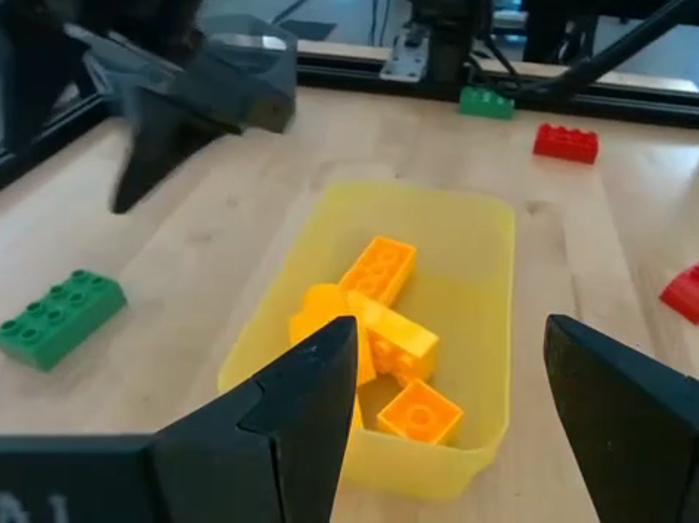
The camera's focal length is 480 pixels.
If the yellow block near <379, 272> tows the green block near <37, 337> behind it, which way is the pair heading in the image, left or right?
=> Right
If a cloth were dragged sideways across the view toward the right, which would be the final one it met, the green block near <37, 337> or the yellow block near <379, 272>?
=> The yellow block
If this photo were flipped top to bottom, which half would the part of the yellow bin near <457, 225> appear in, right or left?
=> Right
